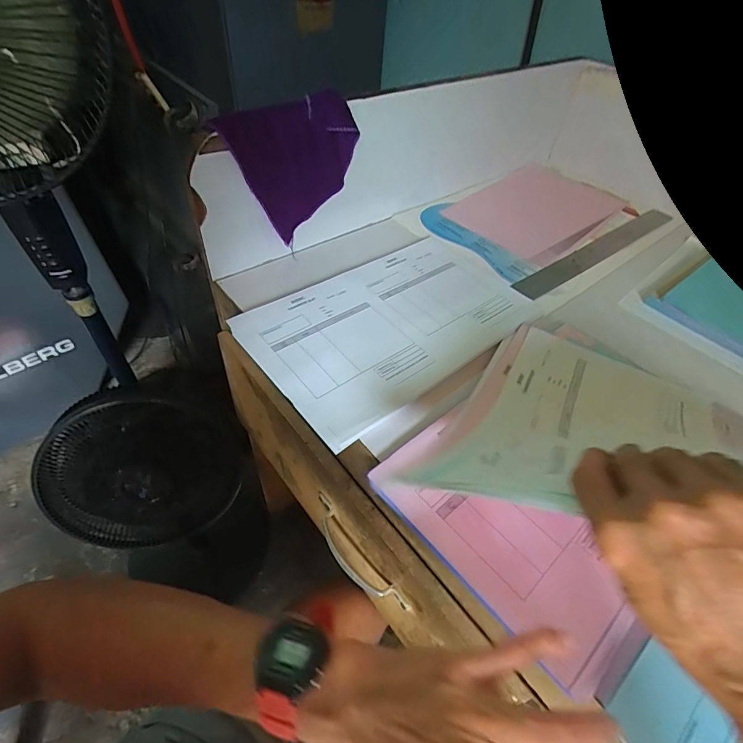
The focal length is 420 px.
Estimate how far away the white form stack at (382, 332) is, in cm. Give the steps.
Edges: (280, 391), (474, 257)
True size ≈ 30.2 cm
Apparent size = √((474 − 280)² + (391 − 257)²) = 236 px
Distance = focal length × true size ÷ apparent size = 420 × 30.2 ÷ 236 = 53.7 cm
